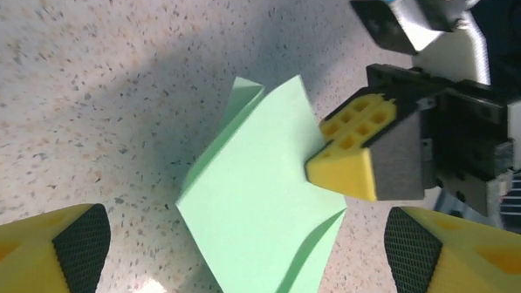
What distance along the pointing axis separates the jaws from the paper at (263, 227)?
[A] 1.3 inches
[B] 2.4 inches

[B] 2.4 inches

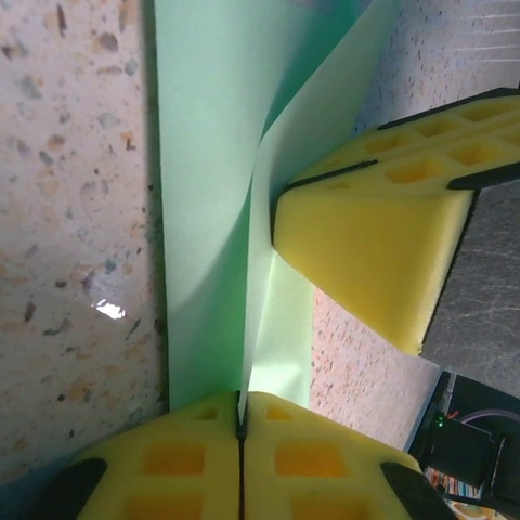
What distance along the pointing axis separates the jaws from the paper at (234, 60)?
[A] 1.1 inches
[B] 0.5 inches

[B] 0.5 inches

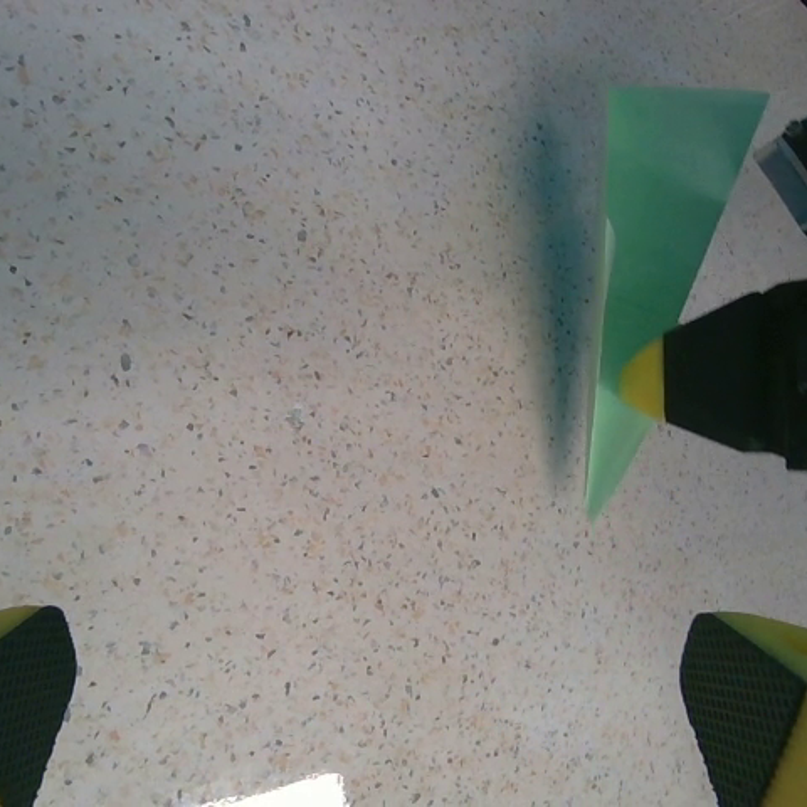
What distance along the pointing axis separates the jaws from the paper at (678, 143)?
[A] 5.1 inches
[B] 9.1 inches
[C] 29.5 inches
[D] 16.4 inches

[B] 9.1 inches

